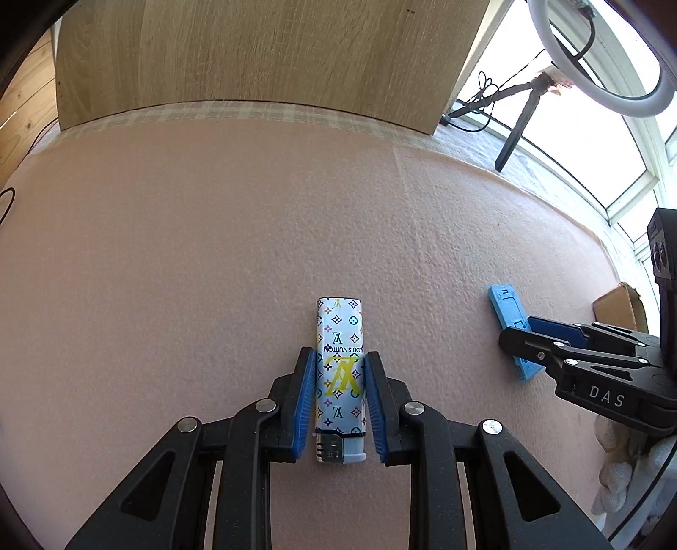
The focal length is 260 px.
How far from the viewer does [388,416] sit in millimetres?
75

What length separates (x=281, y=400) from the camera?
8.3 cm

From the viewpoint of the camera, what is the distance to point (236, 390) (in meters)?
0.11

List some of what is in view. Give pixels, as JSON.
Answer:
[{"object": "window", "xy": [562, 139]}]

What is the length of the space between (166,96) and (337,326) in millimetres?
324

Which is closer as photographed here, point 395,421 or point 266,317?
point 395,421

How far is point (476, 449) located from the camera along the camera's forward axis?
6.1 centimetres

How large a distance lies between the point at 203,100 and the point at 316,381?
312 mm

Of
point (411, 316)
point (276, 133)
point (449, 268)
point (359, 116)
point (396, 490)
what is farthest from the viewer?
point (359, 116)

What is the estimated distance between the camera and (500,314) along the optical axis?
0.16 metres

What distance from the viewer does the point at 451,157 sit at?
0.26 metres

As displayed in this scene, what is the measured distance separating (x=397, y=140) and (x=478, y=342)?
22.5 cm

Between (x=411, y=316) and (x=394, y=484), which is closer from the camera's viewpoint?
(x=394, y=484)

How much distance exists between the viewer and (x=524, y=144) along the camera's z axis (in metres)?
0.41

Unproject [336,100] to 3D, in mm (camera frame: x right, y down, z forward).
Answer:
(-4, -213, 239)

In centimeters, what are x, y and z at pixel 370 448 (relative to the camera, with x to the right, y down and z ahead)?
(1.5, 8.0, 11.3)

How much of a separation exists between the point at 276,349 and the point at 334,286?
49mm

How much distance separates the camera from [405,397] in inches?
3.36
